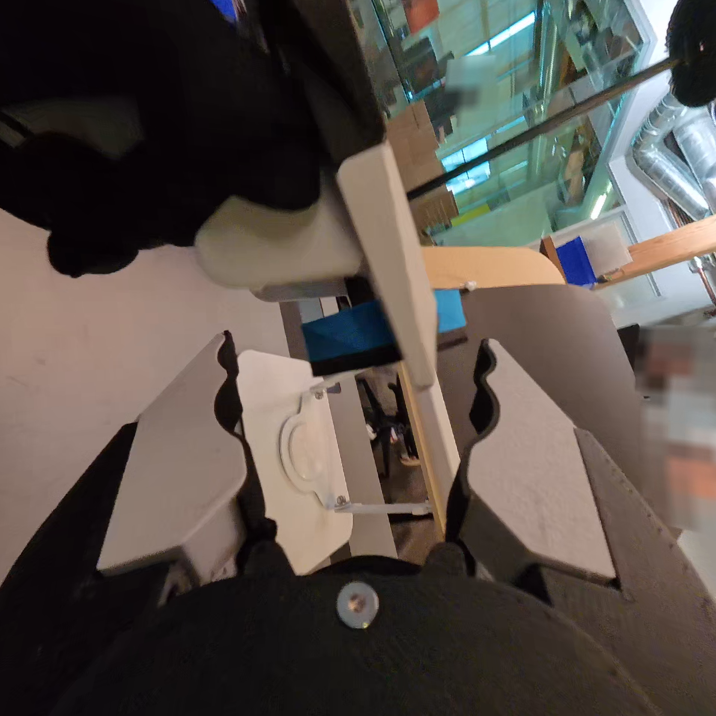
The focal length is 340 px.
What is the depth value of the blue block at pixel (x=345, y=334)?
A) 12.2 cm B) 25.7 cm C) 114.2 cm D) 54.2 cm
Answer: A)
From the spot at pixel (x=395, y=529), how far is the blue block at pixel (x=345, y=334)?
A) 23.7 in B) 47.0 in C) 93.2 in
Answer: C)
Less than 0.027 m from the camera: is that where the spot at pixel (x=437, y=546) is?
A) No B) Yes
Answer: A)
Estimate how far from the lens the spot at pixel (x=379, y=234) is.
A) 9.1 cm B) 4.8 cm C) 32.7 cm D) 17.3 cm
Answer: A)
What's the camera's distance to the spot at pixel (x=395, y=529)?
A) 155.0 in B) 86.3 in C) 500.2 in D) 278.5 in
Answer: B)
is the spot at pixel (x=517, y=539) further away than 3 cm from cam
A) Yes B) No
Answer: A)
